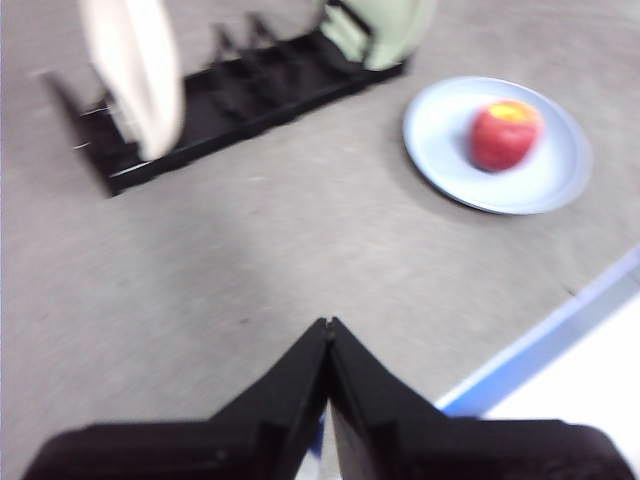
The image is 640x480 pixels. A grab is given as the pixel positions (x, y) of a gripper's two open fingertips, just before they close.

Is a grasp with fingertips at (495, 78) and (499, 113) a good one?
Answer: Yes

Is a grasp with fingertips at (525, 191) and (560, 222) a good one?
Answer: Yes

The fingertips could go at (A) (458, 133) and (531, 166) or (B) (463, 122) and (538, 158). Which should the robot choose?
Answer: B

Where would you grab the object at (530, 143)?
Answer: [[463, 121], [541, 154]]

